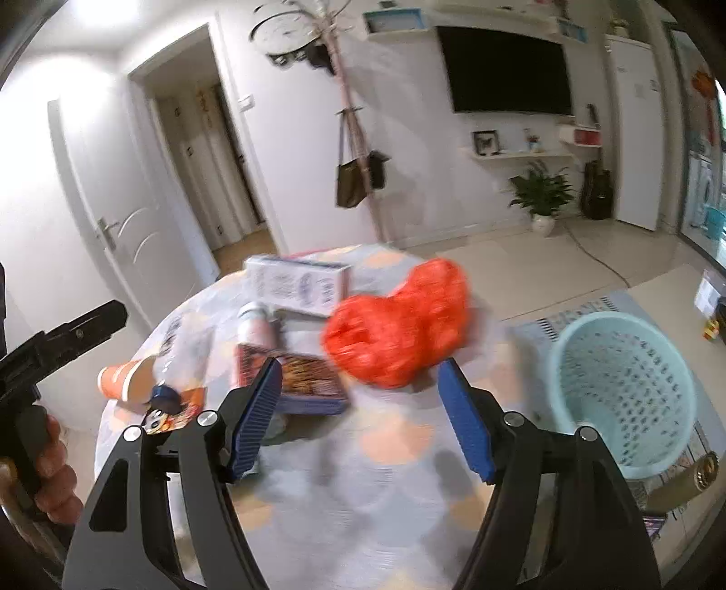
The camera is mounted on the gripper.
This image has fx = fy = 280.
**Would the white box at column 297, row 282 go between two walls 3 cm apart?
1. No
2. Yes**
1.

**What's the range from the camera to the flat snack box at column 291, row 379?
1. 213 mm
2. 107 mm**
1.

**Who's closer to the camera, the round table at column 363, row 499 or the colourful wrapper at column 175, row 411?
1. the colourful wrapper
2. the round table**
2.

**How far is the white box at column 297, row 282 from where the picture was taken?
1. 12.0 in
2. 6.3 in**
1.

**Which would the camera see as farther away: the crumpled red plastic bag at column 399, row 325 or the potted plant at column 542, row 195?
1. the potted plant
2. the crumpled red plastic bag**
1.

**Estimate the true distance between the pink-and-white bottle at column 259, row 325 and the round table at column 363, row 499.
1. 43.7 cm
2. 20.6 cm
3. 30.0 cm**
2.

